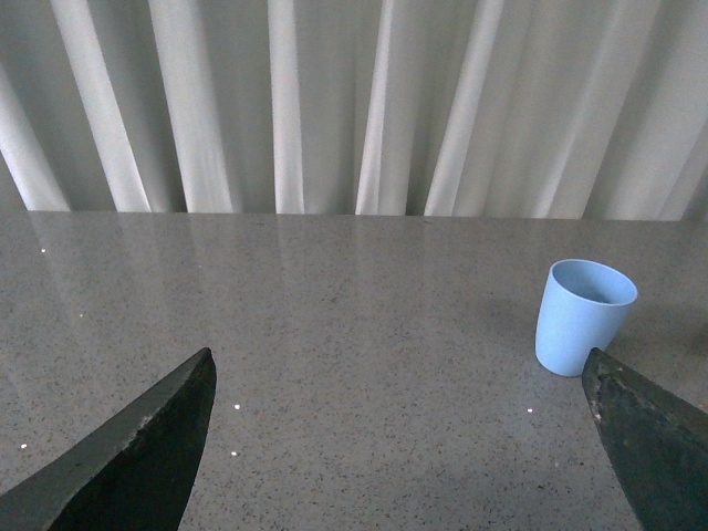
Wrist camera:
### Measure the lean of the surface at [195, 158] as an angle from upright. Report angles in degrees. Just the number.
7

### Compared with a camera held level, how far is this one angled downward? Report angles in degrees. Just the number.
31

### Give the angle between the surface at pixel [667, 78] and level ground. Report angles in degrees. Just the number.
82

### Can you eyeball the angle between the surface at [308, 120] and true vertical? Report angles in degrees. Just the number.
5

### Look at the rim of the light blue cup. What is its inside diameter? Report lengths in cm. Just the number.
7

